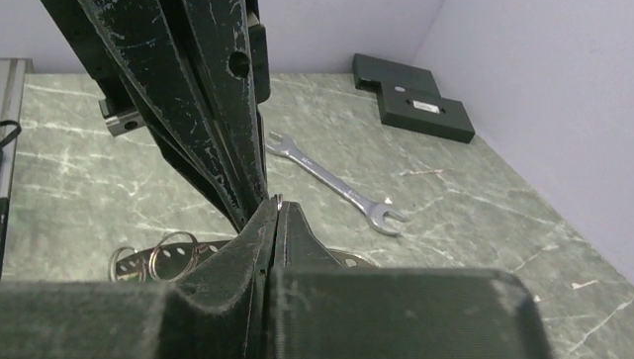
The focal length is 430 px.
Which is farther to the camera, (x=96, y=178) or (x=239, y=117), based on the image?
(x=96, y=178)

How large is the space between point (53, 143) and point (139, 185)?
0.124 metres

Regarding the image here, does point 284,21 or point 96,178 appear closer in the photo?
point 96,178

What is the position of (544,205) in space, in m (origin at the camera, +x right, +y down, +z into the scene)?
(0.345, 0.038, 0.666)

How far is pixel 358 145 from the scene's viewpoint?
658 millimetres

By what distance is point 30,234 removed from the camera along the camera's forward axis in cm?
40.8

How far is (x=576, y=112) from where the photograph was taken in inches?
24.71

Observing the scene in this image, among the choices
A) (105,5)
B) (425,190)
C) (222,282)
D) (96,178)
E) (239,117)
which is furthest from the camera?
(425,190)

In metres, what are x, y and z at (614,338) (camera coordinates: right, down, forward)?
(0.337, 0.180, 0.506)

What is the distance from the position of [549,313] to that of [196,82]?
1.675 ft

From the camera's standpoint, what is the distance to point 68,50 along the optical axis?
2.037 feet

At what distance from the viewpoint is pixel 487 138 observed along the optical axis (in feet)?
2.529

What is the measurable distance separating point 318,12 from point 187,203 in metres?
0.438

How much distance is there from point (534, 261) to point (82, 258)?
20.88 inches

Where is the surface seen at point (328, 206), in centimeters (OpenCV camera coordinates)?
(1.4, 3.3, 54.3)

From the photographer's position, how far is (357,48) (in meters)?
0.835

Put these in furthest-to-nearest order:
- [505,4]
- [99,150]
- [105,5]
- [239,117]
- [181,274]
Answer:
[505,4] → [99,150] → [181,274] → [239,117] → [105,5]

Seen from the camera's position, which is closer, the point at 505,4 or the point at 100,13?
the point at 100,13

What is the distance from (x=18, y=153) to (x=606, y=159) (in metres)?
0.751

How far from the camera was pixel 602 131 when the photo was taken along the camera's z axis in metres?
0.600

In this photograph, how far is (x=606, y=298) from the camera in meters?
0.551

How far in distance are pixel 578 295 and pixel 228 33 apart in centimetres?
56.5

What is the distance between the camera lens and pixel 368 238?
520 mm
